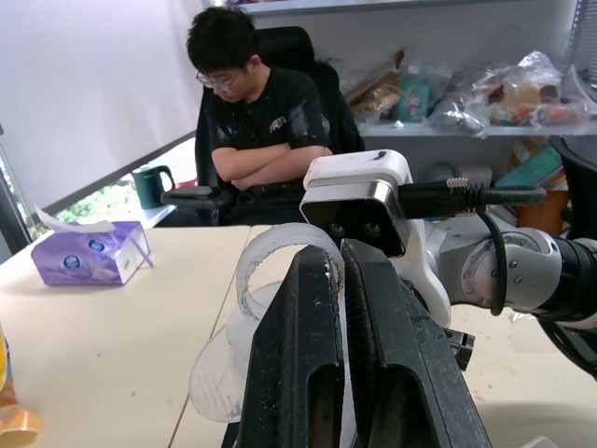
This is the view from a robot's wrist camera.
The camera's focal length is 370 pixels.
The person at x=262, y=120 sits 1059 millimeters from the camera.
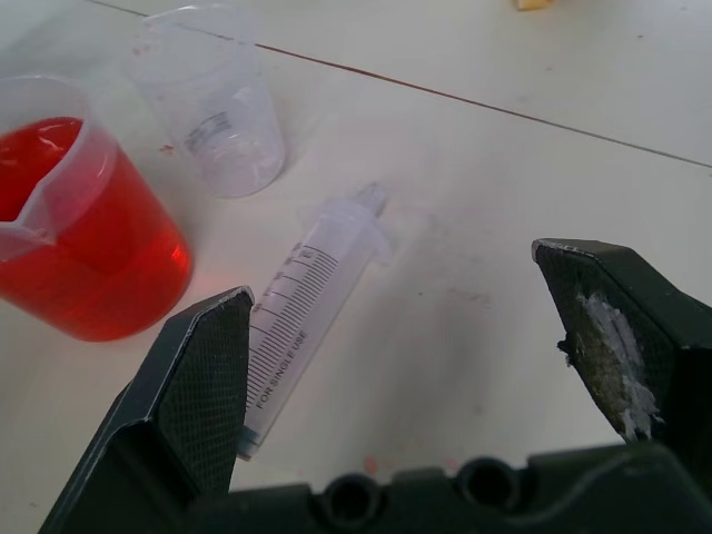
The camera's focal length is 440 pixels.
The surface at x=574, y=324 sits 86 millimeters from the camera.
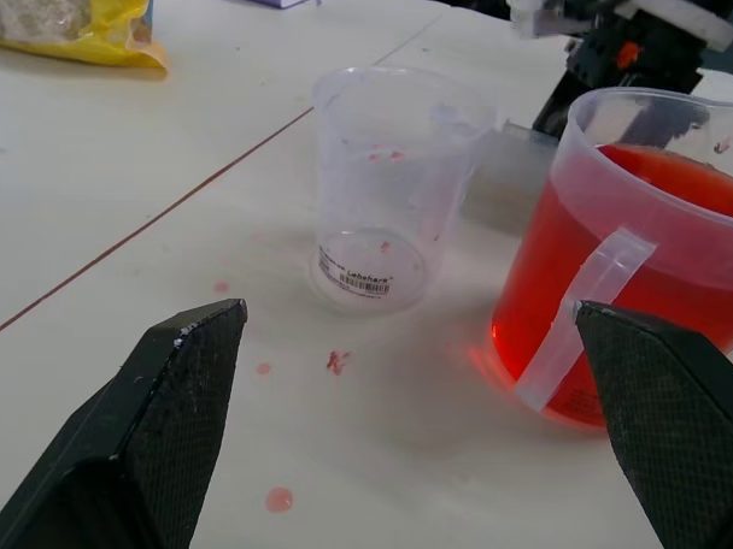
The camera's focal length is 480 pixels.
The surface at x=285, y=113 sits 348 millimeters from the camera.
